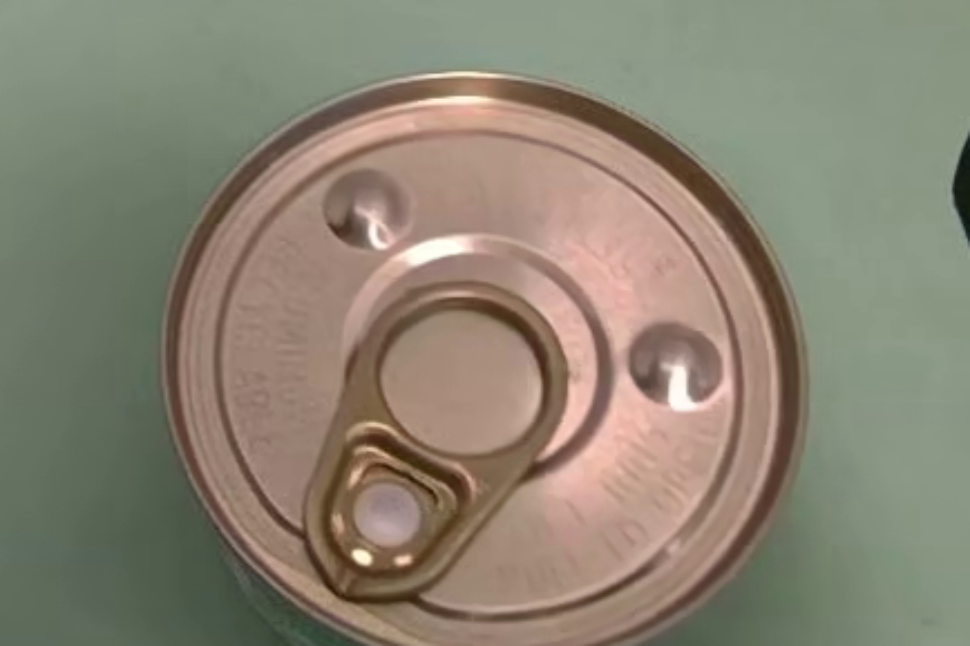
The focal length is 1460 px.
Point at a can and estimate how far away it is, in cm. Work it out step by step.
Position in the image: (483, 343)
Edge pixels: (199, 498), (770, 248)
Size in pixels = √((770 − 199)² + (498 − 248)²) = 623 px
True size ≈ 6.5 cm
Distance = focal length × true size / size in pixels = 1460 × 6.5 / 623 = 15.2 cm
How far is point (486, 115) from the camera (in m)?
0.161
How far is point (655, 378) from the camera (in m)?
0.149
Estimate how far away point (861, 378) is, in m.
0.186
